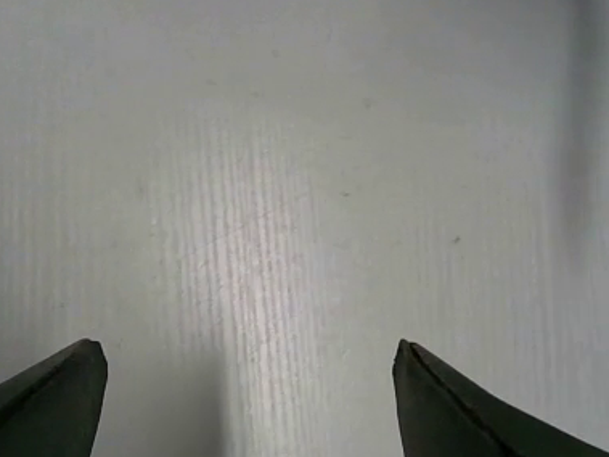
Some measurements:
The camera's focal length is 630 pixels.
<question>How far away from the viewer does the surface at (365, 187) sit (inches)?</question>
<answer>It's about 10.6 inches away.</answer>
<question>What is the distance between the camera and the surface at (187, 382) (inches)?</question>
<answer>Roughly 9.2 inches from the viewpoint.</answer>
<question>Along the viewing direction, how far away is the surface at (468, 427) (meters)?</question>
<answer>Maybe 0.096 meters.</answer>
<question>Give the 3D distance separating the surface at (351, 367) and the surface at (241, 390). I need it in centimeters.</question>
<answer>Close to 4.6 centimeters.</answer>
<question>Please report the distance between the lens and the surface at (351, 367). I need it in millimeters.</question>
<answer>Maybe 254 millimeters.</answer>
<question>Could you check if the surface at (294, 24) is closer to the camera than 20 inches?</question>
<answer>yes</answer>
